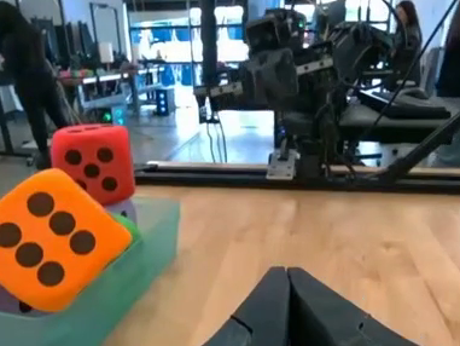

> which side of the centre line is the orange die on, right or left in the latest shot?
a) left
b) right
a)
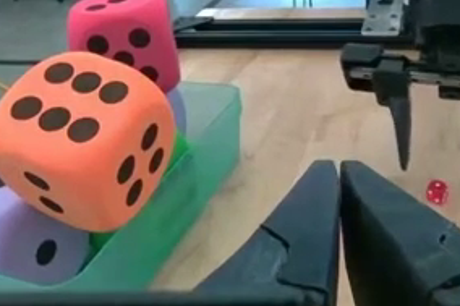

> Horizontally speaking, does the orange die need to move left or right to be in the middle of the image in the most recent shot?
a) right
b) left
a)
